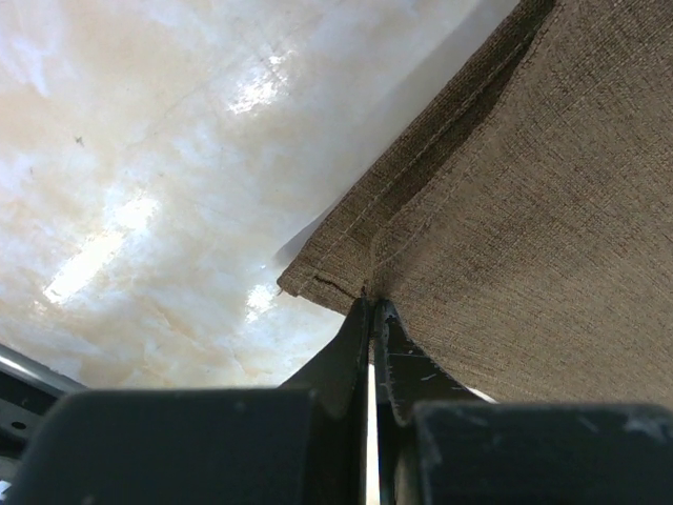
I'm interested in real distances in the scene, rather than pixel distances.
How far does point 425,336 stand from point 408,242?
0.142 feet

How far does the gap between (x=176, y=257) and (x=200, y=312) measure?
0.029 meters

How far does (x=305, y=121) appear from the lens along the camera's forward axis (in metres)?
0.139

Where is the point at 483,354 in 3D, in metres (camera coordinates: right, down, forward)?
(0.060, 0.041, 0.180)

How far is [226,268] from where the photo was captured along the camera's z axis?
6.88 inches

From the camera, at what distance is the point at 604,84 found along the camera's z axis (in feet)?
0.402

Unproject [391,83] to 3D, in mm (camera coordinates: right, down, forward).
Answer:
(16, -49, 131)

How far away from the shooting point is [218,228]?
164 mm

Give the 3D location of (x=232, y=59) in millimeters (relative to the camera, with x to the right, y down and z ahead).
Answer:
(-29, -54, 129)

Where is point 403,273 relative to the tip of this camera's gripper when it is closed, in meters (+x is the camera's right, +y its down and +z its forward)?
(0.011, -0.012, 0.008)

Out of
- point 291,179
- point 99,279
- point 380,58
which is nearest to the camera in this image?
point 380,58

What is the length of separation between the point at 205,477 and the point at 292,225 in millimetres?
134

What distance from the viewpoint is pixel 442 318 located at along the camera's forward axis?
16.8cm

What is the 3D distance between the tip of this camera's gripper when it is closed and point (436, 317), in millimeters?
32

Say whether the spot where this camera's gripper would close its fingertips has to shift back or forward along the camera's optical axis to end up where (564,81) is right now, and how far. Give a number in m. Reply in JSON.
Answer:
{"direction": "back", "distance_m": 0.026}

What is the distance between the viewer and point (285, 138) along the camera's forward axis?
14.2 centimetres

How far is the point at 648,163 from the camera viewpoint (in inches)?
5.28

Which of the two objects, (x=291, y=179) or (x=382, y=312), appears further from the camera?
(x=291, y=179)

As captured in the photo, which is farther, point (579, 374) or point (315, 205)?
point (579, 374)

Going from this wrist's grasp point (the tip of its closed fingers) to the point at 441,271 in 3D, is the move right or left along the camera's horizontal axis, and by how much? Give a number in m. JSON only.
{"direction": "right", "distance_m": 0.024}

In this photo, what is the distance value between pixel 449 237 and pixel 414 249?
12 mm

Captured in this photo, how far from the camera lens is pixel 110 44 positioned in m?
0.129

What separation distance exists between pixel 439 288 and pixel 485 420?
132mm

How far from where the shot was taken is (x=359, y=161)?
0.479 ft

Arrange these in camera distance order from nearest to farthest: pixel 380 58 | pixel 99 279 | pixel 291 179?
pixel 380 58
pixel 291 179
pixel 99 279

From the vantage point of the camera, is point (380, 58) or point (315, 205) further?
point (315, 205)

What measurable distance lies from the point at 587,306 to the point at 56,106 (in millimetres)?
192
